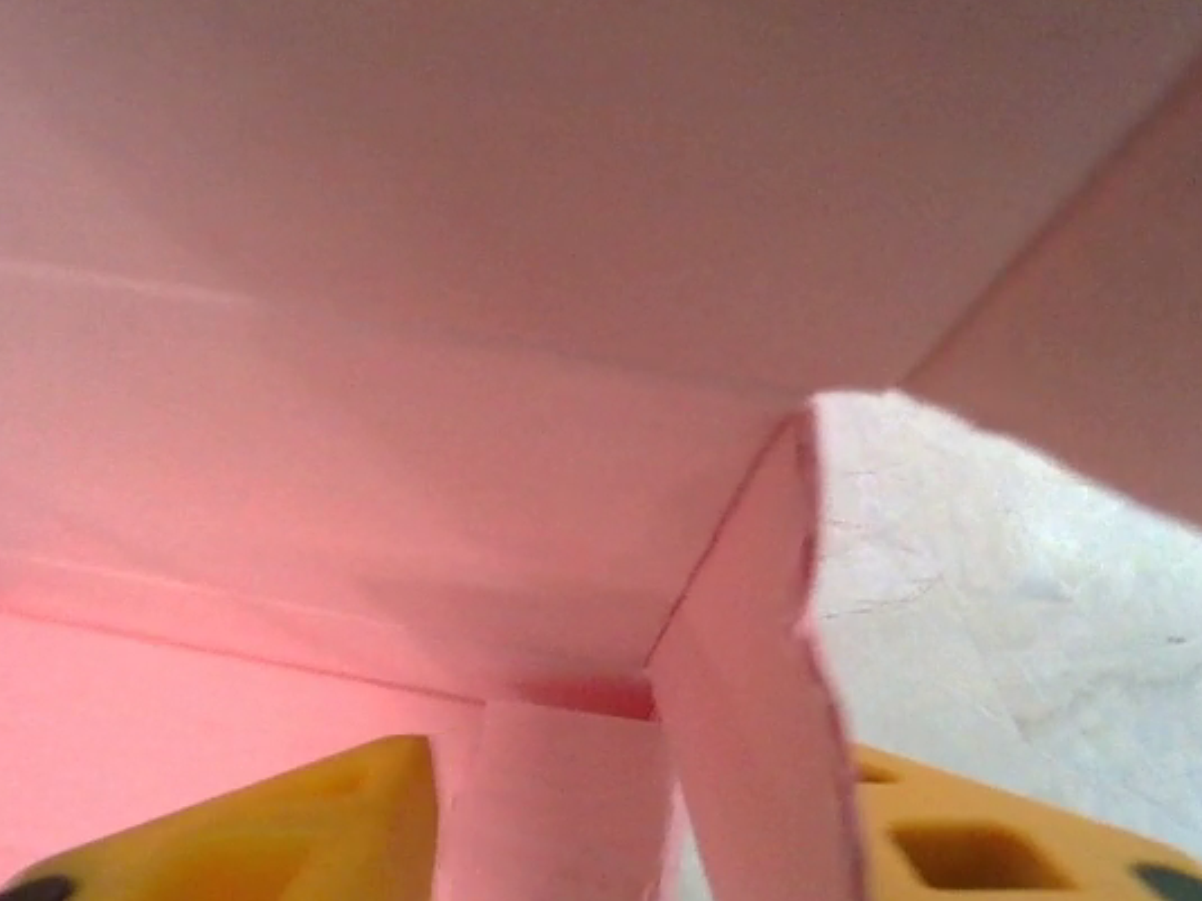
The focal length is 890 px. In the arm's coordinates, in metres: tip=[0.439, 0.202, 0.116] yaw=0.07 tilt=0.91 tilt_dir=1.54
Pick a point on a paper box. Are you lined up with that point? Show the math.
Paper box: pixel (515, 257)
Where the gripper would land, going straight down: (532, 827)
Gap right in the picture ≈ -0.012 m
Gap up in the picture ≈ 0.028 m
Picture right, in the arm's axes = (cos(yaw), sin(yaw)) = (cos(0.07), sin(0.07)) = (0.998, 0.070)
Picture up, in the arm's axes = (-sin(yaw), cos(yaw)) = (-0.070, 0.998)
Move = gap right · picture right + gap up · picture up = -0.012 · (0.998, 0.070) + 0.028 · (-0.070, 0.998) = (-0.014, 0.027) m
Target = tip + move = (0.439, 0.202) + (-0.014, 0.027) = (0.425, 0.229) m
Distance to move = √((-0.014)² + 0.027²) = 0.030 m
Lined up (within 0.02 m)? 0.030 ≥ 0.02, so no
